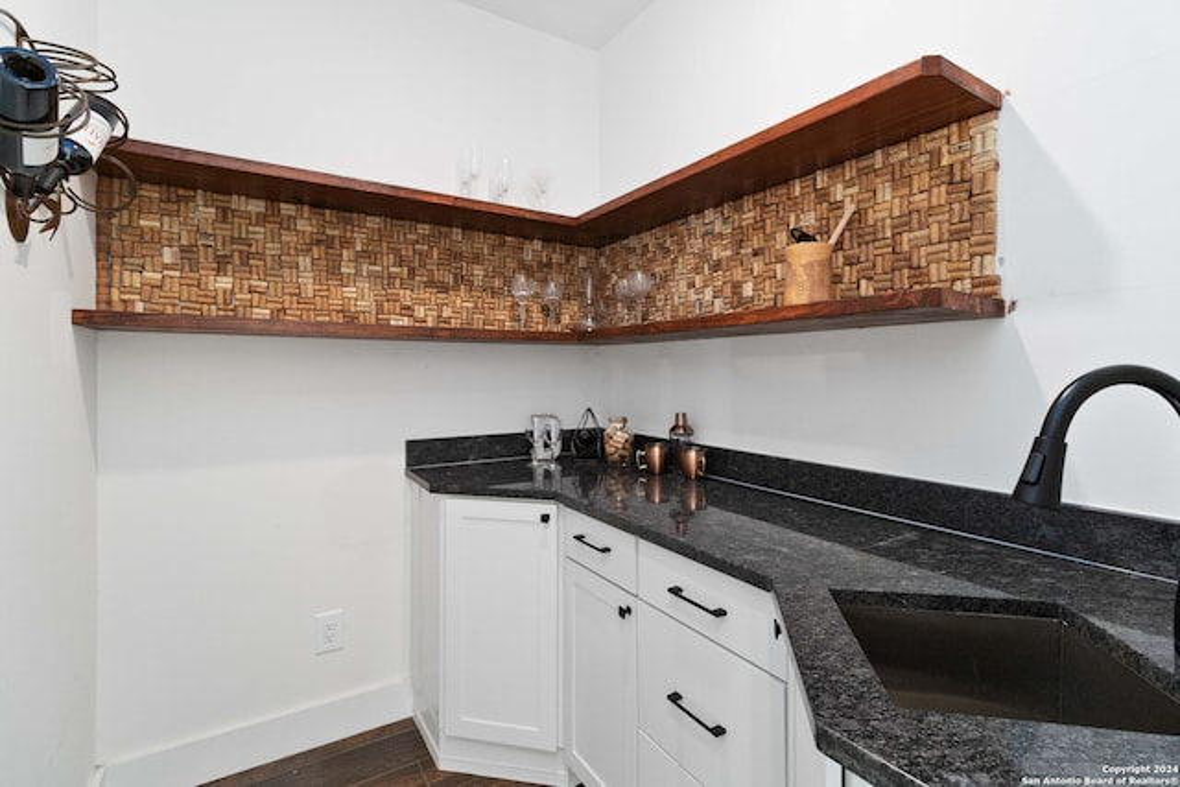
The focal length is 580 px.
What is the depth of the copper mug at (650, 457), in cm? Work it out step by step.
Edge pixels: (634, 456), (670, 456)
True size ≈ 13.3 cm
Apparent size = 670 − 634 = 36 px
Depth = focal length × true size / apparent size = 580 × 13.3 / 36 = 214.3 cm
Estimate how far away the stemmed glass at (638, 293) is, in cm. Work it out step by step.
Edge pixels: (632, 271), (644, 320)
True size ≈ 19.1 cm
Apparent size = √((644 − 632)² + (320 − 271)²) = 50 px
Depth = focal length × true size / apparent size = 580 × 19.1 / 50 = 221.6 cm
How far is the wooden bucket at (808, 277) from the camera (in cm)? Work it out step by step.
Edge pixels: (807, 242), (807, 304)
True size ≈ 16.1 cm
Apparent size = 304 − 242 = 62 px
Depth = focal length × true size / apparent size = 580 × 16.1 / 62 = 150.6 cm
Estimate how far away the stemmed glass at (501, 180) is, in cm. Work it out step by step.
Edge pixels: (503, 156), (499, 202)
True size ≈ 18.3 cm
Apparent size = √((503 − 499)² + (202 − 156)²) = 46 px
Depth = focal length × true size / apparent size = 580 × 18.3 / 46 = 230.7 cm
